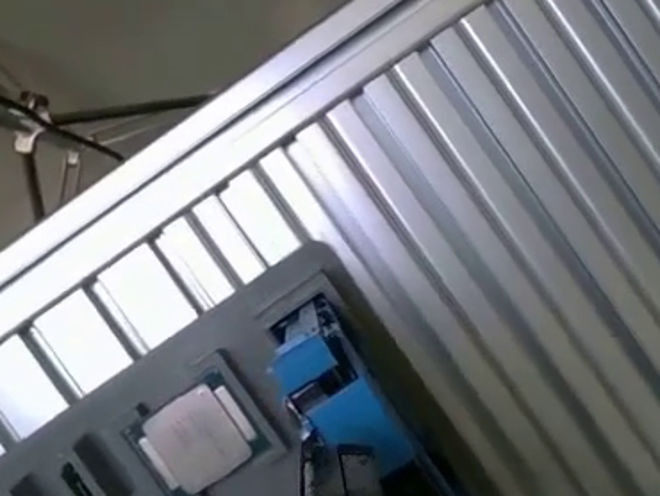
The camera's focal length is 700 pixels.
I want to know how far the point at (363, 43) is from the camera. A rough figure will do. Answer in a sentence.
Looking through the camera, the point at (363, 43) is about 343 millimeters away.
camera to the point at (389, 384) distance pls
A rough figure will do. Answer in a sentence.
From the lens, the point at (389, 384) is about 342 millimeters away.
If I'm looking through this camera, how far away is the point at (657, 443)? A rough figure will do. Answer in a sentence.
The estimated depth of the point at (657, 443) from the camera is 351 millimeters.
